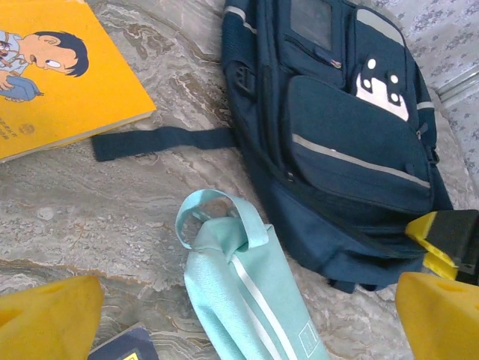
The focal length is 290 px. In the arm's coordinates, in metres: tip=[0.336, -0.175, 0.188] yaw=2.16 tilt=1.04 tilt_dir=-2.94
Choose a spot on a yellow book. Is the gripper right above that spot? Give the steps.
Yellow book: at (70, 88)
Where the gripper would land: (123, 311)
Error right in the image ≈ -0.078 m
Error up in the image ≈ 0.170 m
Image right, in the arm's axes = (cos(yaw), sin(yaw)) = (cos(2.16), sin(2.16)) = (-0.556, 0.831)
Image up, in the arm's axes = (-sin(yaw), cos(yaw)) = (-0.831, -0.556)
Move = error right × image right + error up × image up = -0.078 × (-0.556, 0.831) + 0.170 × (-0.831, -0.556) = (-0.098, -0.159) m
Goal = tip + move = (0.336, -0.175) + (-0.098, -0.159) = (0.238, -0.334) m
Length of the move = √((-0.098)² + (-0.159)²) = 0.187 m
Lined up (within 0.02 m)? 0.187 ≥ 0.02, so no
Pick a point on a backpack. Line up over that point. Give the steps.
Backpack: at (331, 108)
Where the gripper would land: (123, 311)
Error right in the image ≈ 0.179 m
Error up in the image ≈ 0.219 m
Image right, in the arm's axes = (cos(yaw), sin(yaw)) = (cos(2.16), sin(2.16)) = (-0.556, 0.831)
Image up, in the arm's axes = (-sin(yaw), cos(yaw)) = (-0.831, -0.556)
Move = error right × image right + error up × image up = 0.179 × (-0.556, 0.831) + 0.219 × (-0.831, -0.556) = (-0.282, 0.027) m
Goal = tip + move = (0.336, -0.175) + (-0.282, 0.027) = (0.054, -0.148) m
Length of the move = √((-0.282)² + 0.027²) = 0.283 m
Lined up to begin with (within 0.02 m)? 0.283 ≥ 0.02, so no
